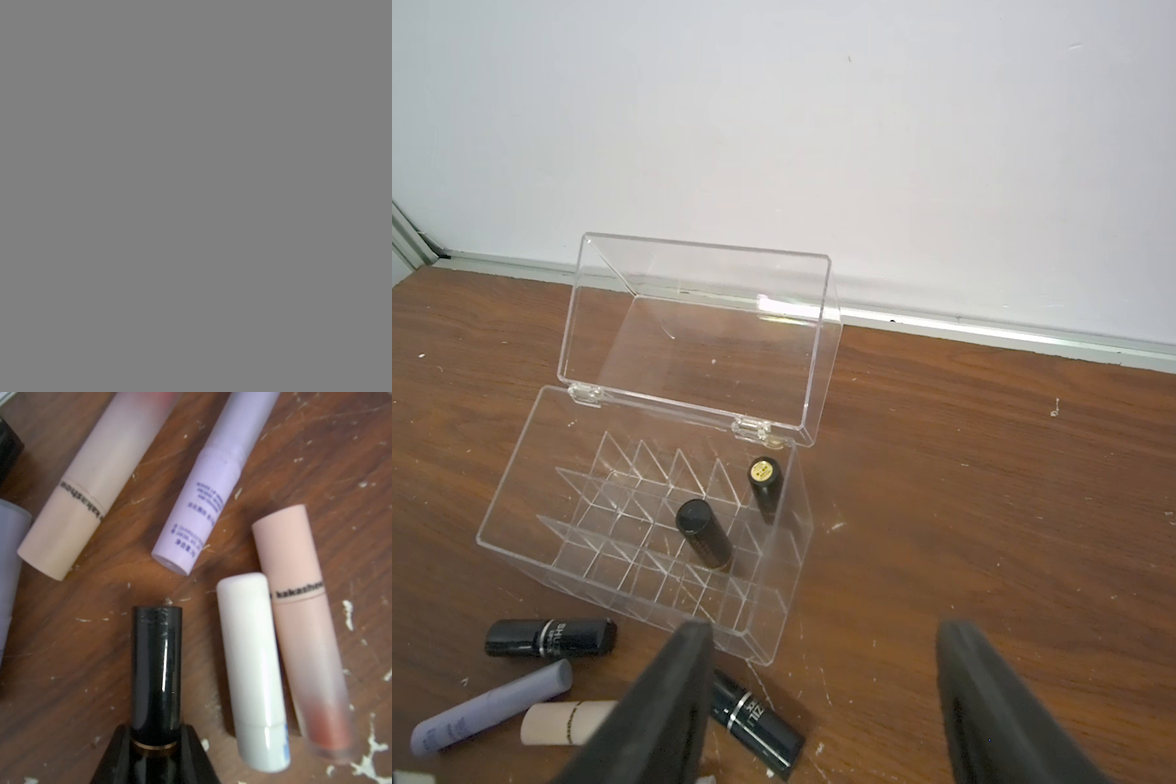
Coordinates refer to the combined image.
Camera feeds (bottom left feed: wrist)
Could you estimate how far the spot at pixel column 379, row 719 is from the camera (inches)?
5 in from the camera.
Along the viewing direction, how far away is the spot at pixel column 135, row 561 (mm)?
93 mm, roughly.
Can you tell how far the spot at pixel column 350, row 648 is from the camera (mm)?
Somewhere near 113 mm.
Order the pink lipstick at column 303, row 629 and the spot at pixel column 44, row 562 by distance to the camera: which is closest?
Going with the spot at pixel column 44, row 562.
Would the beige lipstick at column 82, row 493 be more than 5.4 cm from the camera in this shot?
Yep.
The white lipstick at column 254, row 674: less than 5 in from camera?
Yep.
